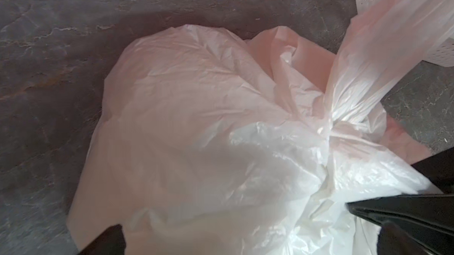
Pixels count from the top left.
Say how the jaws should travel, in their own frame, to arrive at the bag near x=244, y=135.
0.3 cm to the left, 1.0 cm up, 4.6 cm forward
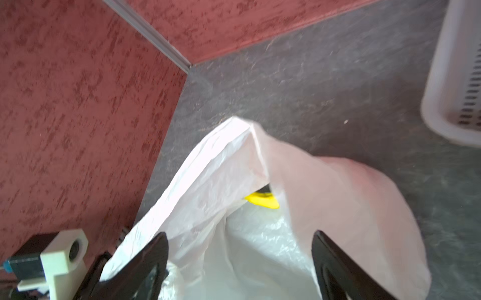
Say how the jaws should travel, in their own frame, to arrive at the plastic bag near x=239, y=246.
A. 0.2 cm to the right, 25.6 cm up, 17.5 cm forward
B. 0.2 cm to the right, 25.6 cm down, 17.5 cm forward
B
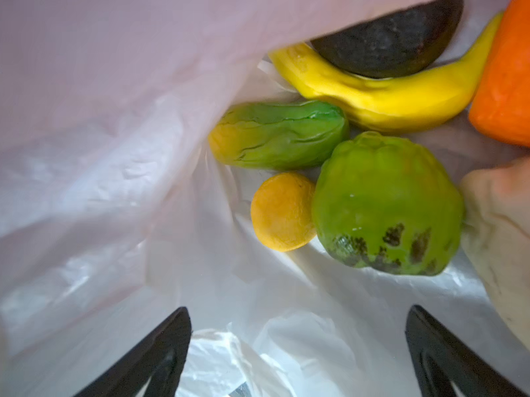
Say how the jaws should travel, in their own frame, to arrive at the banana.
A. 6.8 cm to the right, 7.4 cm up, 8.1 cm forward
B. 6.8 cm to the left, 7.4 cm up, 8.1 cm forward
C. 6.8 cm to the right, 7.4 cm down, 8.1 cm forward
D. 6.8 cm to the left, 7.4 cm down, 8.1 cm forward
A
